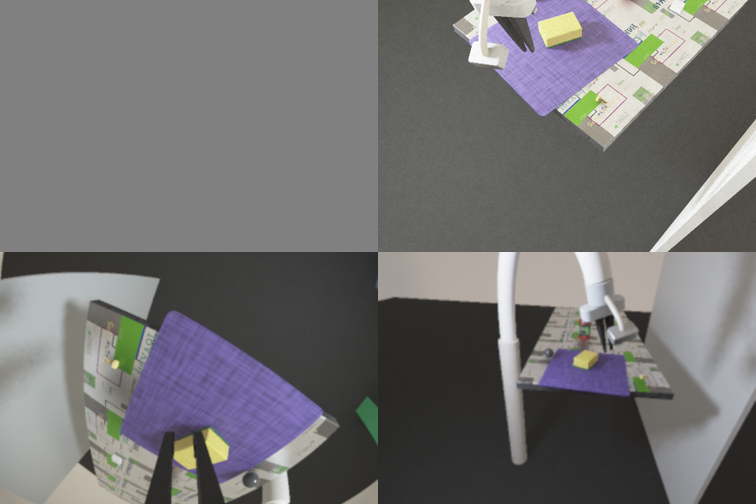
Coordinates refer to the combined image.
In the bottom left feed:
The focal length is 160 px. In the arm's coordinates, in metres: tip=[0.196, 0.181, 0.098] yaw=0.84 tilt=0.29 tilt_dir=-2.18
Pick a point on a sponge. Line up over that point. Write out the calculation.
Sponge: at (213, 444)
Going straight down, the gripper lands at: (209, 365)
Error right in the image ≈ 0.022 m
Error up in the image ≈ -0.124 m
Image right, in the arm's axes = (cos(yaw), sin(yaw)) = (cos(0.84), sin(0.84)) = (0.667, 0.745)
Image up, in the arm's axes = (-sin(yaw), cos(yaw)) = (-0.745, 0.667)
Move = error right · image right + error up · image up = 0.022 · (0.667, 0.745) + (-0.124) · (-0.745, 0.667) = (0.107, -0.066) m
Goal = tip + move = (0.196, 0.181) + (0.107, -0.066) = (0.303, 0.115) m
Length of the move = √(0.107² + (-0.066)²) = 0.126 m
Lined up before the move (within 0.02 m)? 0.126 ≥ 0.02, so no
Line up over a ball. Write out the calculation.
Ball: at (250, 479)
Going straight down, the gripper lands at: (209, 365)
Error right in the image ≈ 0.116 m
Error up in the image ≈ -0.240 m
Image right, in the arm's axes = (cos(yaw), sin(yaw)) = (cos(0.84), sin(0.84)) = (0.667, 0.745)
Image up, in the arm's axes = (-sin(yaw), cos(yaw)) = (-0.745, 0.667)
Move = error right · image right + error up · image up = 0.116 · (0.667, 0.745) + (-0.240) · (-0.745, 0.667) = (0.256, -0.074) m
Goal = tip + move = (0.196, 0.181) + (0.256, -0.074) = (0.452, 0.107) m
Length of the move = √(0.256² + (-0.074)²) = 0.266 m
Lined up before the move (within 0.02 m)? 0.266 ≥ 0.02, so no
